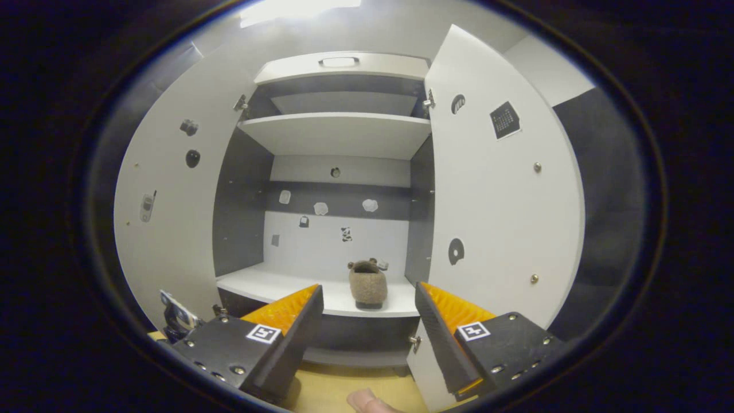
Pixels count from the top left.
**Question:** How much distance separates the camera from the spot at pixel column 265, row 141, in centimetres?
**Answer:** 46.1 centimetres.

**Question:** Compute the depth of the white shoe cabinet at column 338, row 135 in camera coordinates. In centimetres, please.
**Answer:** 44.4 centimetres.

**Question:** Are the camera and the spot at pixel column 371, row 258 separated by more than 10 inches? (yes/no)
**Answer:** Yes.

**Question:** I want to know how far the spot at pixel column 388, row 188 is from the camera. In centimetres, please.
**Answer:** 58.9 centimetres.

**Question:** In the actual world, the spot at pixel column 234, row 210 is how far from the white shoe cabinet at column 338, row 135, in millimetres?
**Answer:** 363 millimetres.

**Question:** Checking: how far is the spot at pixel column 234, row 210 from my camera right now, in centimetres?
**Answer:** 39.4 centimetres.

